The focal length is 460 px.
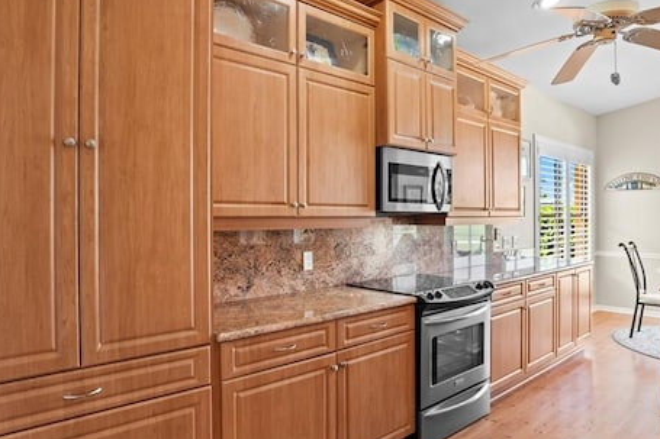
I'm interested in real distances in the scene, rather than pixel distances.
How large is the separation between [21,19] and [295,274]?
187 cm

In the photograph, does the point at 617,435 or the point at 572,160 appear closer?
the point at 617,435

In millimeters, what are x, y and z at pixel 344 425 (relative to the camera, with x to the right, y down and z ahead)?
(71, 1035, 2288)

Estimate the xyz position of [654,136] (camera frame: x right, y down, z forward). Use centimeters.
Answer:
(443, -112, 645)

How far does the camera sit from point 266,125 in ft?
7.55

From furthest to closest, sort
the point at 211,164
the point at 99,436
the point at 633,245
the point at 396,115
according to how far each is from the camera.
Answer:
the point at 633,245 > the point at 396,115 > the point at 211,164 > the point at 99,436

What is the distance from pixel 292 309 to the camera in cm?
230

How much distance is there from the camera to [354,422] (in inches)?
92.0

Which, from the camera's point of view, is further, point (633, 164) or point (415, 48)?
point (633, 164)

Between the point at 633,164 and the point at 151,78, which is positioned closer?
the point at 151,78

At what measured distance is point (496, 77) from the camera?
3940 mm

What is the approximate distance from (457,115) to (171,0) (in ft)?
7.73

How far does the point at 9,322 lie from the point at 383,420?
1.86 m

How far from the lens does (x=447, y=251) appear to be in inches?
161

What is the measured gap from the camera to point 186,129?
1.75m

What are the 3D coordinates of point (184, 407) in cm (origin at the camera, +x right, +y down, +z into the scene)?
(-56, 73, 174)

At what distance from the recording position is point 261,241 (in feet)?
8.81

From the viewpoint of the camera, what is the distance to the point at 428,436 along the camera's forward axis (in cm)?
273

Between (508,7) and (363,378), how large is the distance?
2.81 metres

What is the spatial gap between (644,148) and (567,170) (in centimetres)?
126

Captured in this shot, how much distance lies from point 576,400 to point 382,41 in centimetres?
301

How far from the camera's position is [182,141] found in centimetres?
173

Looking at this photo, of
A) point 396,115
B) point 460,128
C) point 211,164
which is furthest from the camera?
point 460,128
